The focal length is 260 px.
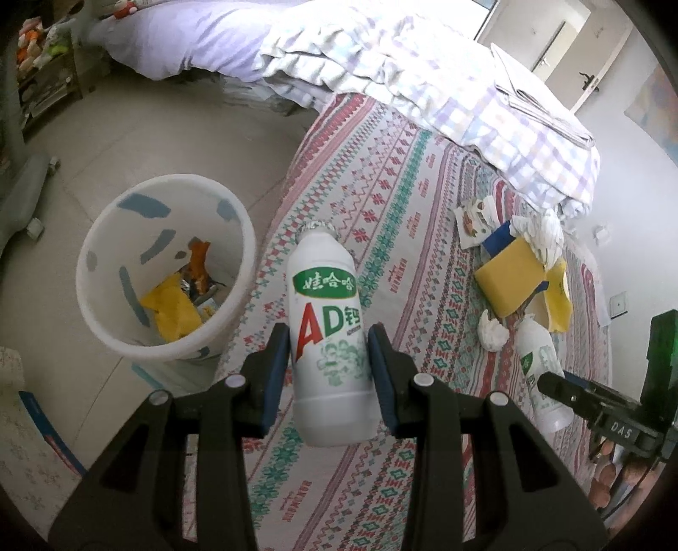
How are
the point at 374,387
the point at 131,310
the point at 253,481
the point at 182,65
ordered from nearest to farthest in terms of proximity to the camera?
the point at 374,387, the point at 253,481, the point at 131,310, the point at 182,65

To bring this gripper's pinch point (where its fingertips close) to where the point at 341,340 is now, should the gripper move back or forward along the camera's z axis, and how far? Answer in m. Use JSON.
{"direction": "back", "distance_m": 0.025}

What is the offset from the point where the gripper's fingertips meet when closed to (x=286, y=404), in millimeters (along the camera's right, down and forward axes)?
(-29, 60, 30)

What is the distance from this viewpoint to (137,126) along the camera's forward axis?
62.4cm

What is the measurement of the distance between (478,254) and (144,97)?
1.237m

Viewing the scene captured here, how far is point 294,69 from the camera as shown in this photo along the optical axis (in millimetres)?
355

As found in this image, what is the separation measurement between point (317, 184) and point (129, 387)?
0.491 meters

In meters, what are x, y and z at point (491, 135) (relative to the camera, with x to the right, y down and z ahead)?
(0.246, -0.198, 0.301)

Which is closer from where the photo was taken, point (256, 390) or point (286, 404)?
point (256, 390)

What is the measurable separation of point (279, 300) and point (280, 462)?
122mm

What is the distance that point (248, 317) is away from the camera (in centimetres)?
18.4

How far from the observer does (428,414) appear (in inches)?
2.40

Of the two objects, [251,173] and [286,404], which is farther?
[251,173]

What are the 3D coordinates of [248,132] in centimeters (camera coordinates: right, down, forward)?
(-25.1, -41.8, 71.3)

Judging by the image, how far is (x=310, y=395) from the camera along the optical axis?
95mm

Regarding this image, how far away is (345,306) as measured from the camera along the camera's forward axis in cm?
11.5

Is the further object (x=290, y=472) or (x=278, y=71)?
(x=278, y=71)

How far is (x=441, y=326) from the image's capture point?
0.724ft

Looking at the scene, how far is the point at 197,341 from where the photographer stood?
0.548ft

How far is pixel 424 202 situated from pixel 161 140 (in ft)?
2.559

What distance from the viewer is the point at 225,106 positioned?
749 mm

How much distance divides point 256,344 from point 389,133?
0.331 meters

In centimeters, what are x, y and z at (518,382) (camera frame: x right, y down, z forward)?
(21.5, 13.1, 21.7)

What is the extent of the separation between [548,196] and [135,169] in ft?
3.182

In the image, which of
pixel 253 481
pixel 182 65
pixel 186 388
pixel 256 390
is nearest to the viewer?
pixel 256 390

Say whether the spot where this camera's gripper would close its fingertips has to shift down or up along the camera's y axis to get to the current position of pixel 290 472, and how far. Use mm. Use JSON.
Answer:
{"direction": "down", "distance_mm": 108}

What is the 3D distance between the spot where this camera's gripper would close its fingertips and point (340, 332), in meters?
0.025
